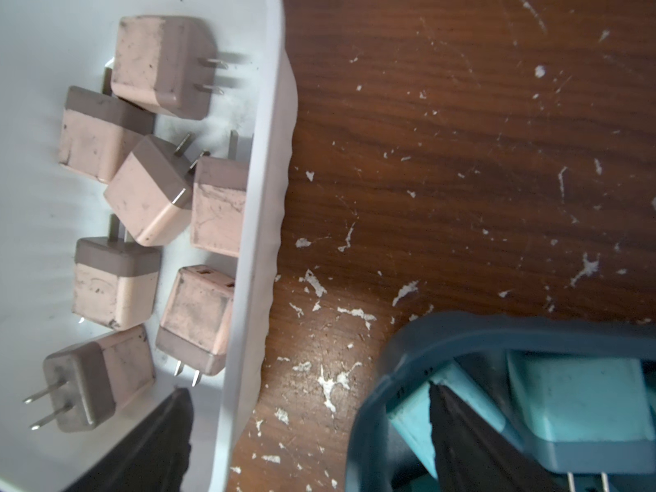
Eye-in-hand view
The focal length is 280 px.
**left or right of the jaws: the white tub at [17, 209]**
left

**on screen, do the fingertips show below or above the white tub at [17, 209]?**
below

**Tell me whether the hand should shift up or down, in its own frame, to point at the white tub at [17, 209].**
up

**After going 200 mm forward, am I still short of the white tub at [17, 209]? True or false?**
false

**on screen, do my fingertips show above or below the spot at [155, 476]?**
above

